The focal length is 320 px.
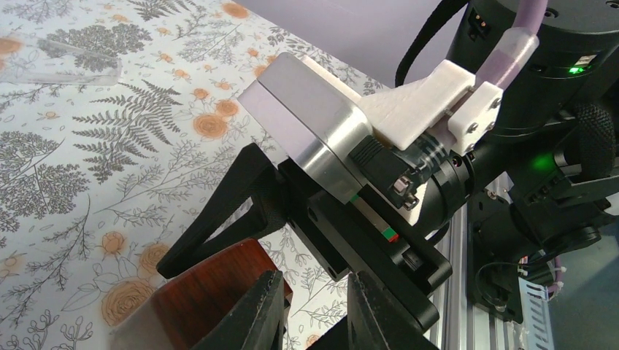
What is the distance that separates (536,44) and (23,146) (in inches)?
15.65

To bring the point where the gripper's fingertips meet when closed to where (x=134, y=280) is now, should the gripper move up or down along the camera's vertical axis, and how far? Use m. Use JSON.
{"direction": "down", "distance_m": 0.055}

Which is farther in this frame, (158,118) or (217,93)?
(217,93)

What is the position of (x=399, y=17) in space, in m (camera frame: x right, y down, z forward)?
(0.159, -0.280, 0.560)

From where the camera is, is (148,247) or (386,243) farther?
(148,247)

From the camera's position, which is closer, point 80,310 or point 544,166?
point 544,166

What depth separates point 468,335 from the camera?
0.34 m

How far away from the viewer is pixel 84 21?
0.42 m

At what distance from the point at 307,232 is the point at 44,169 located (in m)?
0.27

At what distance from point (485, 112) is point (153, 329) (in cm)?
12.5

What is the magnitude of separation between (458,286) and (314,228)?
0.27 meters

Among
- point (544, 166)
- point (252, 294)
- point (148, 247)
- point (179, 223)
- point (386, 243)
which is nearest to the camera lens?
point (252, 294)

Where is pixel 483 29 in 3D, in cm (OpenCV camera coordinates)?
(6.9, -5.8, 12.5)

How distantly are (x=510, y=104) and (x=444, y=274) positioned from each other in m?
0.08

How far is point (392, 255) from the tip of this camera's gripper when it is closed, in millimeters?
45

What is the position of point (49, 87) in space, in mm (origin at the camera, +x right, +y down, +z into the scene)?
(-287, -95, 343)

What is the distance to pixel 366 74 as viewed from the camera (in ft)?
2.12

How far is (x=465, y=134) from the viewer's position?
98mm

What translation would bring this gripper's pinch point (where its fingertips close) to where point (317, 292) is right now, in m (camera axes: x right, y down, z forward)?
(0.005, 0.084, 0.219)

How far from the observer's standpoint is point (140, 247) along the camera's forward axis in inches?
11.06

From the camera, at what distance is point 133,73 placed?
0.40 m

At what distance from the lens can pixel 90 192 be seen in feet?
0.96

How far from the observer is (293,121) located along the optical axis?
0.10 m

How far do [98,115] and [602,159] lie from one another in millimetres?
430

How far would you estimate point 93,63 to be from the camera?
14.99 inches

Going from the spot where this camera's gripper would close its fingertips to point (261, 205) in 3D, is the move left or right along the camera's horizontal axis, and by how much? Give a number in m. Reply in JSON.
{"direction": "left", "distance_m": 0.029}

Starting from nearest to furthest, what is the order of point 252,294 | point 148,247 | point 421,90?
1. point 252,294
2. point 421,90
3. point 148,247
